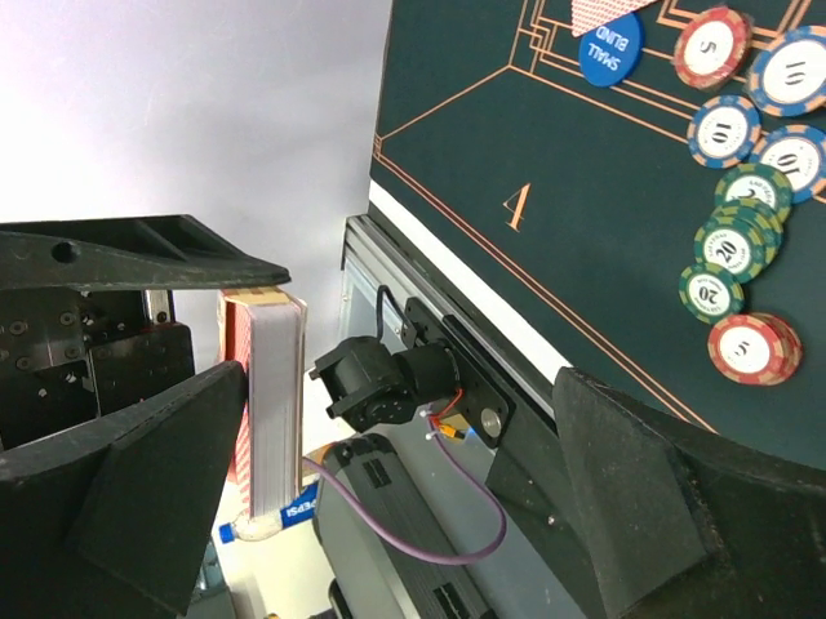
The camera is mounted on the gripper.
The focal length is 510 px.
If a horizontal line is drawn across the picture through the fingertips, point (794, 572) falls below it.
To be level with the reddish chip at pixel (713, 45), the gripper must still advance 209 millimetres.
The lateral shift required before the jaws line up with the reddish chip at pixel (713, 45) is 171 millimetres right.
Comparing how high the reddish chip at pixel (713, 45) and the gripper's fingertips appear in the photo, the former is higher.
